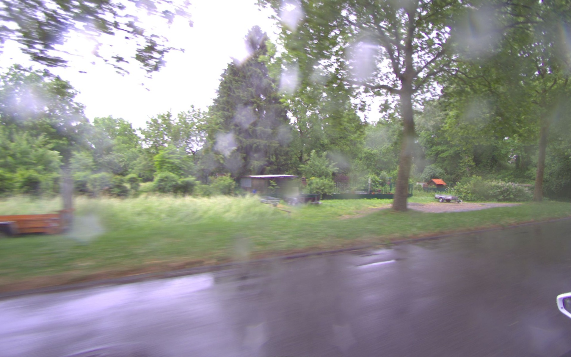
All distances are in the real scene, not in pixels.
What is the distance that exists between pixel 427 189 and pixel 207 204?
35.4 m

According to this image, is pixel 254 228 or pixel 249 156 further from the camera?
pixel 249 156

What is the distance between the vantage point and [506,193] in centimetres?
3456

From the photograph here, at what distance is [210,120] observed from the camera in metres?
34.1

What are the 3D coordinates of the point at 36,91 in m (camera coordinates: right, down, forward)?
(-34.04, -11.63, 39.71)

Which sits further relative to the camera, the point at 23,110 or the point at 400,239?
the point at 23,110

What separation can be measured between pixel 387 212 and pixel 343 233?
446 cm

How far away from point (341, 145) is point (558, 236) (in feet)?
124

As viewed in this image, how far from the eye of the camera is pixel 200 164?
36501 mm

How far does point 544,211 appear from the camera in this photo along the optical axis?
42.0 ft

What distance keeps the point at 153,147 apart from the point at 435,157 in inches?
2347

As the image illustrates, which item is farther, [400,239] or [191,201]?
[191,201]

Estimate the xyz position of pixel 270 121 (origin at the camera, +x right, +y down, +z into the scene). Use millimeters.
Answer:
(-2350, -7661, 39341)

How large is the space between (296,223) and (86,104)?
50.8m

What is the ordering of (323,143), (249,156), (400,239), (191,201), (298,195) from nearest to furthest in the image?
(400,239)
(191,201)
(298,195)
(249,156)
(323,143)

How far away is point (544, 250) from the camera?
627cm

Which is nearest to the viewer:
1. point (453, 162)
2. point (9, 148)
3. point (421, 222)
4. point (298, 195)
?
point (421, 222)

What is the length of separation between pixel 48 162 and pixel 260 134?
2245 centimetres

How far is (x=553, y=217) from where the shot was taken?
1295cm

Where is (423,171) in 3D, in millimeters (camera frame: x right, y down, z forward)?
(28995, -1861, 62495)

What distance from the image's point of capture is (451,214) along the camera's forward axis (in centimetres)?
1008

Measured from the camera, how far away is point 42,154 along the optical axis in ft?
95.3

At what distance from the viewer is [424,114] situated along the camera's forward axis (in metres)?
18.9
